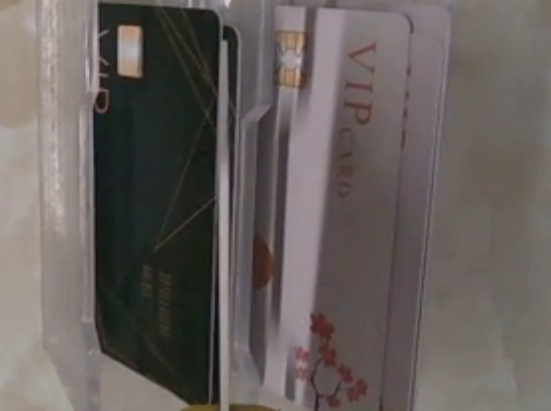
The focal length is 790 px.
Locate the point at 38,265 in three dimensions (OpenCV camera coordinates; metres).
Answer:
(-0.064, 0.016, 0.208)

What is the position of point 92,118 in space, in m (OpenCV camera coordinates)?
(-0.044, -0.021, 0.184)

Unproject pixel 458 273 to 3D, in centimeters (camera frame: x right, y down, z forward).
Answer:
(5.0, 1.8, 22.2)

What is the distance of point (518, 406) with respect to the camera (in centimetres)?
23.6

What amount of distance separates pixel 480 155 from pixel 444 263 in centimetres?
3.1

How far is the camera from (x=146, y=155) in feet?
0.56

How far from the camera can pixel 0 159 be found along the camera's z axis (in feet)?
0.65

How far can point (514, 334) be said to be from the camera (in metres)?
0.23

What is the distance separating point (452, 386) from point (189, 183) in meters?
0.11

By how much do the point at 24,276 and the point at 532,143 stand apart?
0.14m

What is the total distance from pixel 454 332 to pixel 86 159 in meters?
0.11

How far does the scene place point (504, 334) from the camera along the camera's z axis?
22.9 centimetres

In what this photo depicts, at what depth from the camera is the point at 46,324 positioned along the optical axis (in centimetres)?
21.3

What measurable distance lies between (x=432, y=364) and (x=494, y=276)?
0.100ft

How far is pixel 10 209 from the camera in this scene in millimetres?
203

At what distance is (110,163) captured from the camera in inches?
7.12

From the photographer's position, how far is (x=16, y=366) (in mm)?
215
